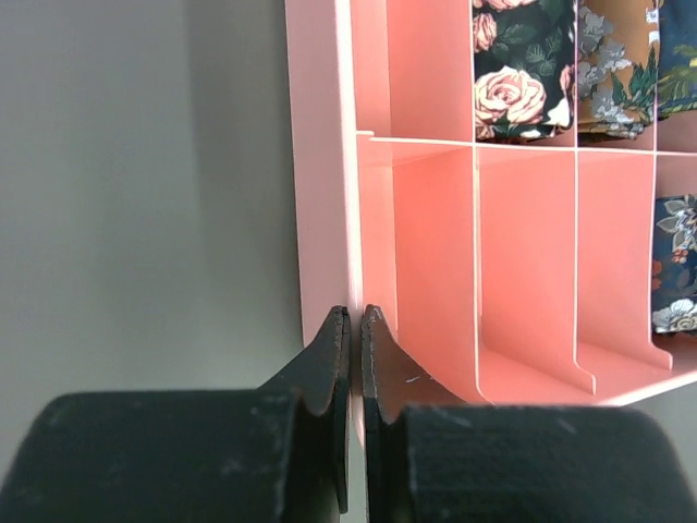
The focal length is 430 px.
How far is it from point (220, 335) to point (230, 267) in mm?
32

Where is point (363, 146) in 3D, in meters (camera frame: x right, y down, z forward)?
(0.003, -0.045, 0.164)

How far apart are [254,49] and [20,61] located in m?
0.09

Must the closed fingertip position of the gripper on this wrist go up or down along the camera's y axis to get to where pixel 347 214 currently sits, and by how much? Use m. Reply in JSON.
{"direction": "up", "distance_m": 0.034}

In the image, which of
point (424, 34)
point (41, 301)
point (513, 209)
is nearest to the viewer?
point (41, 301)

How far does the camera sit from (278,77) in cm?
20.4

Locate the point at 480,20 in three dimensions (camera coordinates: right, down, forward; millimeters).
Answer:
(55, -106, 184)

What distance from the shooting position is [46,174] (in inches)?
6.61

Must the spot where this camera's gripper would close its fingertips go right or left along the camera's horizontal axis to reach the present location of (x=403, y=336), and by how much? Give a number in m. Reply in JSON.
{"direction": "right", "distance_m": 0.025}

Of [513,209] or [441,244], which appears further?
[513,209]

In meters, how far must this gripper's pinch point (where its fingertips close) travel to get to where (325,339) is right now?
0.04

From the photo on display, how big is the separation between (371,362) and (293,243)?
0.418 ft

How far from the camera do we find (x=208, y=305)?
19.8cm

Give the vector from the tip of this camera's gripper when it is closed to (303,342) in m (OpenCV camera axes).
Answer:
(-0.026, 0.021, 0.064)

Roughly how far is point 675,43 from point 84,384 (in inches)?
13.07

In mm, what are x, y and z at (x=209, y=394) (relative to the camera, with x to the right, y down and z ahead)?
(-12, 11, 34)

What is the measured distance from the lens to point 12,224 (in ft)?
0.54

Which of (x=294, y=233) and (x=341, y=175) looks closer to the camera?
(x=341, y=175)

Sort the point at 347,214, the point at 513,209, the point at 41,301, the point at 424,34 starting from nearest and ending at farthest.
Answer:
1. the point at 347,214
2. the point at 41,301
3. the point at 424,34
4. the point at 513,209

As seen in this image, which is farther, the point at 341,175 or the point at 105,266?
the point at 105,266

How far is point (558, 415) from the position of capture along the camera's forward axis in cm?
3.3

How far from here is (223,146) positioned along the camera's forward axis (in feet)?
0.64

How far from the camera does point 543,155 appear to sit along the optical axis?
207 millimetres

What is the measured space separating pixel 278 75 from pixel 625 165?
0.19 metres

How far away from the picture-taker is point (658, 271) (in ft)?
0.79

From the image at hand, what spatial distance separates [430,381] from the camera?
0.267ft

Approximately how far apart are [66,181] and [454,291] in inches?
6.70
